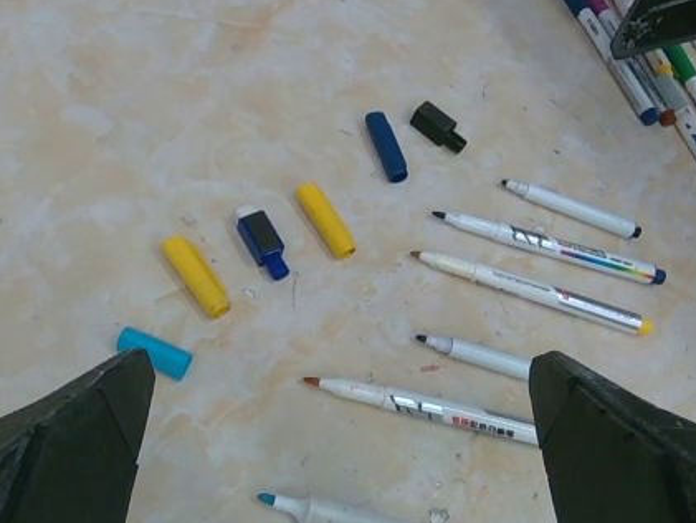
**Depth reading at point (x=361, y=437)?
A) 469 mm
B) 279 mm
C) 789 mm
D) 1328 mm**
B

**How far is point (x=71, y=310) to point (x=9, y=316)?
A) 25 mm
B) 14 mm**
A

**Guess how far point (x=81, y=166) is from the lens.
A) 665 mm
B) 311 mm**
B

